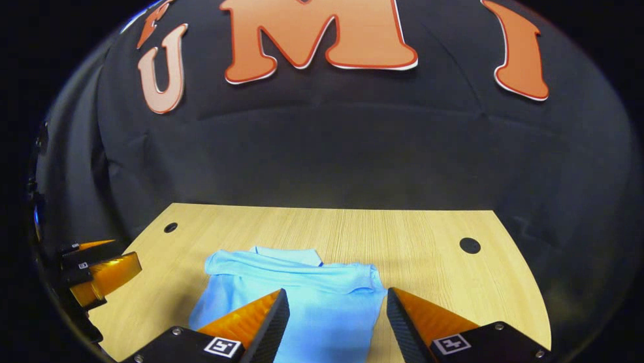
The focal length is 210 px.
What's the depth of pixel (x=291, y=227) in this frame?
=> 0.476 m
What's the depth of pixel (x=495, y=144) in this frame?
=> 0.312 m
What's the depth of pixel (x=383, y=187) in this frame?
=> 0.452 m
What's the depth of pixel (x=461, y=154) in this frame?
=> 0.354 m
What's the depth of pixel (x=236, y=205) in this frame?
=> 0.589 m
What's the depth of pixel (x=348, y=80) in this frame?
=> 0.314 m
